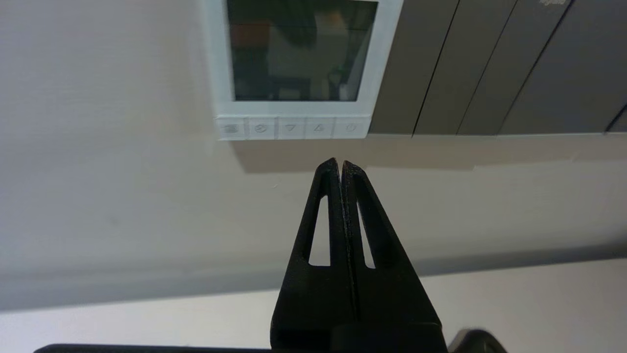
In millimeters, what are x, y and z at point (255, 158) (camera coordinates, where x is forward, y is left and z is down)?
(215, 40, -15)

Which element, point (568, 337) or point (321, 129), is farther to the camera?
point (568, 337)

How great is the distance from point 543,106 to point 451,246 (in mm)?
190

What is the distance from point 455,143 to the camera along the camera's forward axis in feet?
0.758

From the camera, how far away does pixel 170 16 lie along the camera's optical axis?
0.146 metres

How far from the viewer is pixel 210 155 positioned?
0.681 ft

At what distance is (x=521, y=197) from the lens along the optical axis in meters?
0.293

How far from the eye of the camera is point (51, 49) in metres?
0.149

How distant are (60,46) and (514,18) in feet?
0.711

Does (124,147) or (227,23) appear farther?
(124,147)

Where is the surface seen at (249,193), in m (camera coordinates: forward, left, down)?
(0.239, 0.048, 0.010)

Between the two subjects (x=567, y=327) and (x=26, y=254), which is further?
(x=567, y=327)

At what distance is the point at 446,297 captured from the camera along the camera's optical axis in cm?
31.0

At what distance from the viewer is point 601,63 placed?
0.175 m

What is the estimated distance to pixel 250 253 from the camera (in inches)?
11.72

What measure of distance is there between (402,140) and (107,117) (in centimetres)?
18.4

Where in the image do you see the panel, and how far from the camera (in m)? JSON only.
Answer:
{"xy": [294, 68], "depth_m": 0.154}

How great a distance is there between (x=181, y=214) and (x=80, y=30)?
138mm
